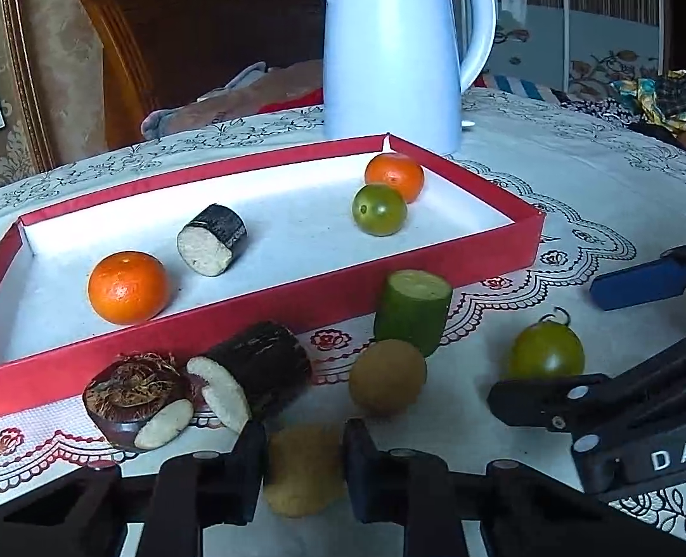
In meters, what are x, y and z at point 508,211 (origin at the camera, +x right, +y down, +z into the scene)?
(0.105, -0.044, 0.289)

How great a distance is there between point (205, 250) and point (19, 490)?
0.162 meters

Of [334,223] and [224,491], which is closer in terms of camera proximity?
[224,491]

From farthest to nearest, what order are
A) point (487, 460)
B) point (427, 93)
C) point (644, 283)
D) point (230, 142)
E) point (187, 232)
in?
point (230, 142) > point (427, 93) > point (187, 232) > point (644, 283) > point (487, 460)

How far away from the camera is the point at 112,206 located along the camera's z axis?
328 millimetres

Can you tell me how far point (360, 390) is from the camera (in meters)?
0.174

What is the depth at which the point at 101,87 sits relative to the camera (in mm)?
1108

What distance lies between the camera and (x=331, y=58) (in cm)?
45.0

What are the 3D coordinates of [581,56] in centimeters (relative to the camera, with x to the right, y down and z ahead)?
(177.3, -166.2, 291.9)

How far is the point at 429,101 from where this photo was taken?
44.8 centimetres

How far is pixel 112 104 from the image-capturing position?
3.554ft

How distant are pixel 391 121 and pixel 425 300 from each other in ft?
0.983

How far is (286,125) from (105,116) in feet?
2.591

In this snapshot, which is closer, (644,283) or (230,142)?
(644,283)

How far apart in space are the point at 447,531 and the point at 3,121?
1094 mm

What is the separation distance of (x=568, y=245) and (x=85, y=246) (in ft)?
1.117

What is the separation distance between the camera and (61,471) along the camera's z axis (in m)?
0.153

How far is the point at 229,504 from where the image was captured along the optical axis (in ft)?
0.313

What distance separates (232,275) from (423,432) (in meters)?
0.150

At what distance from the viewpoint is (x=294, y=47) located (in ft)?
6.451

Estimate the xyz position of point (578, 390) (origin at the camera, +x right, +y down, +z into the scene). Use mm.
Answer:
(77, 34, 138)

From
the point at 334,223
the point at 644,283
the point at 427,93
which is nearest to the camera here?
the point at 644,283

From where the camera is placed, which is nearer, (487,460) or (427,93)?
(487,460)
